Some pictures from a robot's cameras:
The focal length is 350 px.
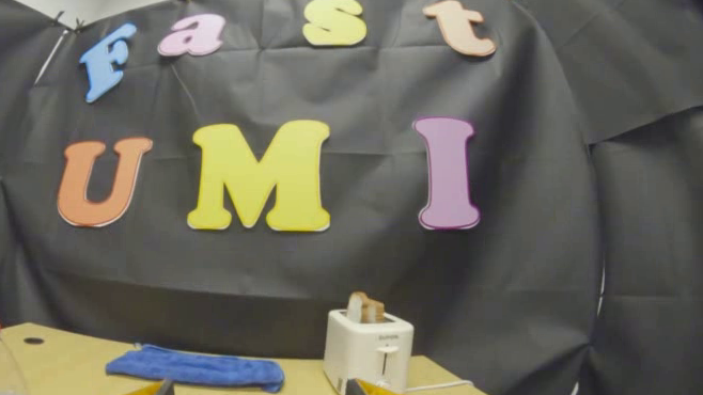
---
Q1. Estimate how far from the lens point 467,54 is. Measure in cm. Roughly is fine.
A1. 98 cm

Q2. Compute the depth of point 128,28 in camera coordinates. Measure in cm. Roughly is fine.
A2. 112 cm

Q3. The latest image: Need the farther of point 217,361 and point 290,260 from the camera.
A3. point 290,260

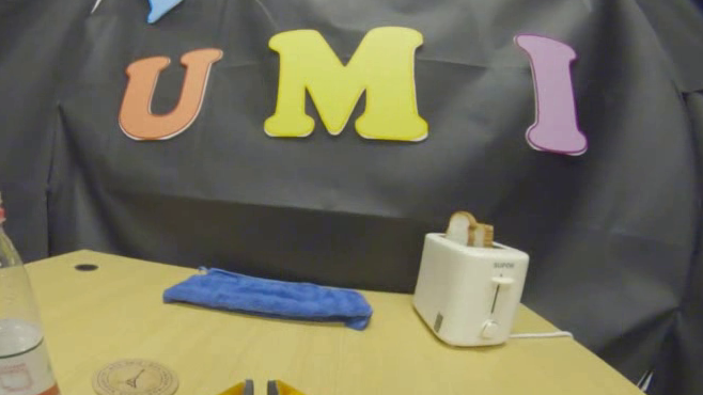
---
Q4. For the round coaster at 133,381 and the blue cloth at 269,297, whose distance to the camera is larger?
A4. the blue cloth

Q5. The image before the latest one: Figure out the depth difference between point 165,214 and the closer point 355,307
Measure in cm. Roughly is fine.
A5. 16 cm

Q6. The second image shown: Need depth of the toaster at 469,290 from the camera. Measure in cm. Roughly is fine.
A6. 48 cm

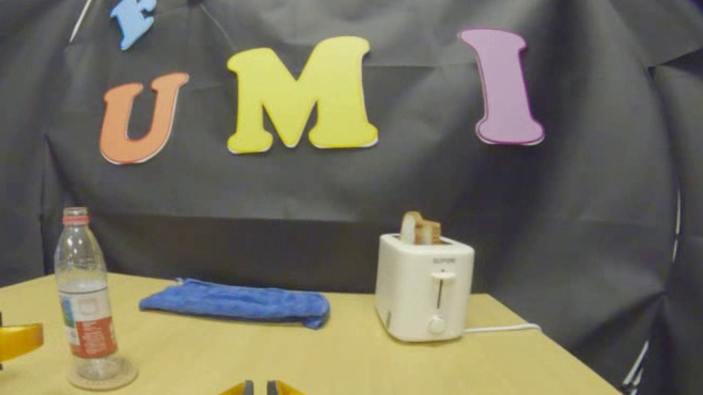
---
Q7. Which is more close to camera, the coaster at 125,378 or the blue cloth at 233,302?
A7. the coaster

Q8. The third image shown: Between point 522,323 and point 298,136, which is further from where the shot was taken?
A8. point 298,136

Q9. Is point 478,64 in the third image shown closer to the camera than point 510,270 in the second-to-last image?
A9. no

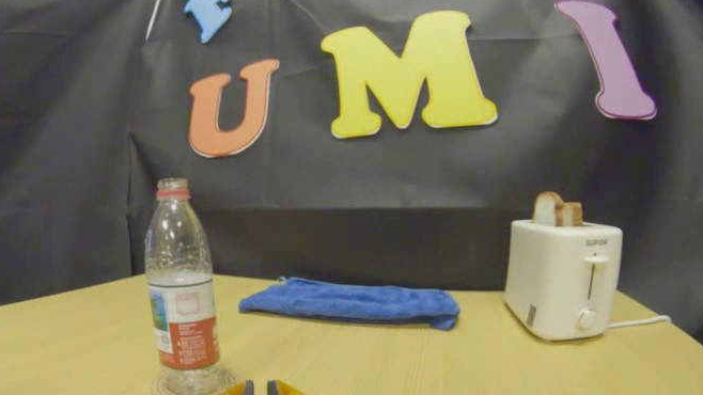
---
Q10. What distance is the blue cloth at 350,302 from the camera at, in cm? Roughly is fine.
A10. 53 cm

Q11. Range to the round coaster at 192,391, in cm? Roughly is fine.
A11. 24 cm

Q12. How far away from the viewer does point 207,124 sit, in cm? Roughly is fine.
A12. 103 cm

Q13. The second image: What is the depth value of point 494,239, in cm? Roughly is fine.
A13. 72 cm

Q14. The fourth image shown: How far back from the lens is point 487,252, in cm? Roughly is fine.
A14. 68 cm

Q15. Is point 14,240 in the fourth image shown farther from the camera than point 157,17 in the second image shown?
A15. no

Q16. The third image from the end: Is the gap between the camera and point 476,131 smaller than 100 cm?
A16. yes

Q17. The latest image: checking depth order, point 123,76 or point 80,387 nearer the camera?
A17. point 80,387

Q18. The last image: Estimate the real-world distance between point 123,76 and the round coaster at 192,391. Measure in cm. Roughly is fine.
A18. 151 cm

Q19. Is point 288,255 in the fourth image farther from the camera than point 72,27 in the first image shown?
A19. no

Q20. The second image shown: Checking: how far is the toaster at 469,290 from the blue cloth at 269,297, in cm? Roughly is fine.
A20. 32 cm

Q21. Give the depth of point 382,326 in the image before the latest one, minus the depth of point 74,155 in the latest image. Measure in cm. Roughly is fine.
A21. -42 cm

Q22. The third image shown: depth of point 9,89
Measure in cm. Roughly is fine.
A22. 84 cm

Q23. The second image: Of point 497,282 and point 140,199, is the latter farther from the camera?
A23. yes

